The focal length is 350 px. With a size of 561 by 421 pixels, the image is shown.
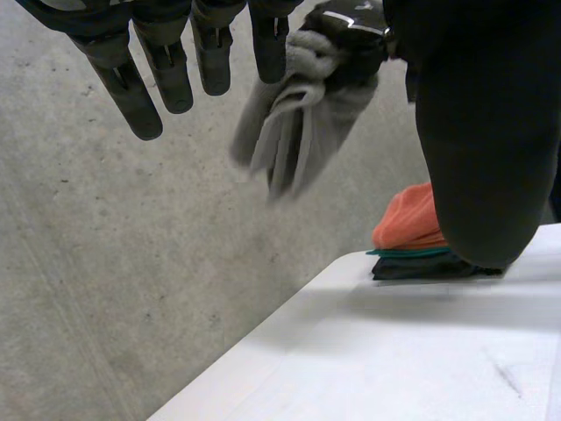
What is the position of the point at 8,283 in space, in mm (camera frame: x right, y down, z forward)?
(-400, 103, 499)

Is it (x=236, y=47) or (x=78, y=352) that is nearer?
(x=78, y=352)

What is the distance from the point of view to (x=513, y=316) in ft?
1.445

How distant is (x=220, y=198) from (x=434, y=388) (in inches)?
21.33

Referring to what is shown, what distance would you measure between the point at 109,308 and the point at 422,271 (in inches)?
21.55

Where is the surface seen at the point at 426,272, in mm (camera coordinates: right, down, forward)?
(259, 105, 612)

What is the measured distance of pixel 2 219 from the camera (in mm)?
508

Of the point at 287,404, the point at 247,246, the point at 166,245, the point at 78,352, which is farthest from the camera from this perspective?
the point at 247,246

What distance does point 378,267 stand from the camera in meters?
0.675

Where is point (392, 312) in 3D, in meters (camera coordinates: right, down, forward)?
(0.185, 0.165, 0.571)

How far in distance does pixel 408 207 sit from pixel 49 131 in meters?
0.661

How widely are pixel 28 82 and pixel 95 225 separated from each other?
0.843 feet

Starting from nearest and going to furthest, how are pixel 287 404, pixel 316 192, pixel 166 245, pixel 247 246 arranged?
pixel 287 404
pixel 166 245
pixel 247 246
pixel 316 192

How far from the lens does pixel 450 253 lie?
57.5 centimetres

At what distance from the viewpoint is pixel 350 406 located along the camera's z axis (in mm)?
409

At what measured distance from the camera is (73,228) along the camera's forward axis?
567 millimetres

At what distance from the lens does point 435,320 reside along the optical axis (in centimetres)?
50.1

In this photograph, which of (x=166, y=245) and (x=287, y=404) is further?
(x=166, y=245)

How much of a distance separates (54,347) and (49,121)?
14.40 inches

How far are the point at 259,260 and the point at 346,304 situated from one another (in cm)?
23.4

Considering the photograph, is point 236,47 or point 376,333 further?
point 236,47

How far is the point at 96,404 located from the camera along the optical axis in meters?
0.544

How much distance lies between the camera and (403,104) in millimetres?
1447
